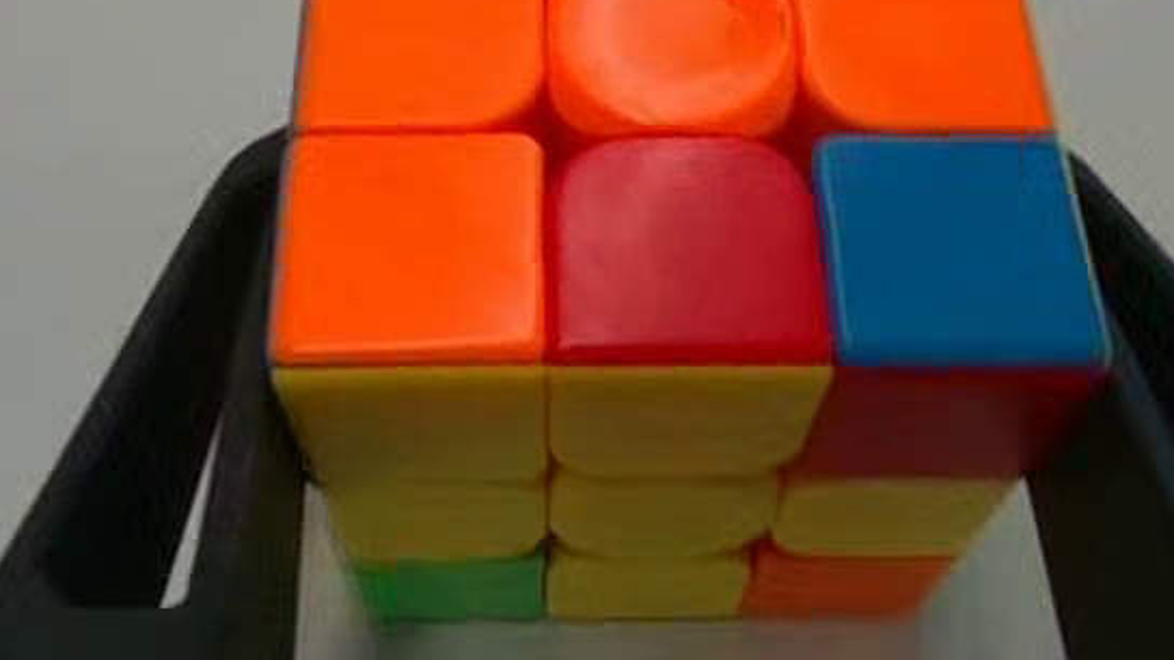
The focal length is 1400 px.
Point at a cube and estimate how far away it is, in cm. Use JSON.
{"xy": [667, 61], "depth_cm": 10.6}
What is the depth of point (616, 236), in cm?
9.8
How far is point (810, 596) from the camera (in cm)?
13.6
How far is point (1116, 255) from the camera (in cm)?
11.1
